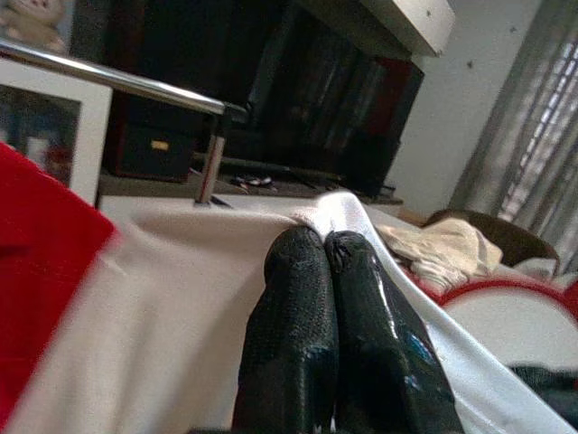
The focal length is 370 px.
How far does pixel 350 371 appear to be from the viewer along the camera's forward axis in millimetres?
61

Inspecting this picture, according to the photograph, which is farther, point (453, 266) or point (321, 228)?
point (453, 266)

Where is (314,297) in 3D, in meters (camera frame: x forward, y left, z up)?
(0.064, -0.004, -0.014)

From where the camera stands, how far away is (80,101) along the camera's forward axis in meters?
0.836

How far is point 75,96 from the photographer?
0.825 metres

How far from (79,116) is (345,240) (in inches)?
37.52

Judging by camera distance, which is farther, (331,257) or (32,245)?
(32,245)

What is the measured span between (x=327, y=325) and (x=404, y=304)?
18mm

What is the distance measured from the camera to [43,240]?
31.5 cm

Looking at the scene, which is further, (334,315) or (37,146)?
(37,146)

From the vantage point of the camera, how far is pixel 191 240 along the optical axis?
11.4 centimetres

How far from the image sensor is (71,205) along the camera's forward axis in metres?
0.315

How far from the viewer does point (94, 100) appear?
2.800 feet

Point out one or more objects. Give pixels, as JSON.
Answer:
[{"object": "white fabric", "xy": [172, 307]}]

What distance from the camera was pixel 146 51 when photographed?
0.945 meters

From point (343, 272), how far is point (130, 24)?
1091mm

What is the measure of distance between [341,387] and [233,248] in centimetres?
5.3

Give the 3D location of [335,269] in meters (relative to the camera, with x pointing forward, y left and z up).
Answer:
(0.078, -0.009, -0.011)
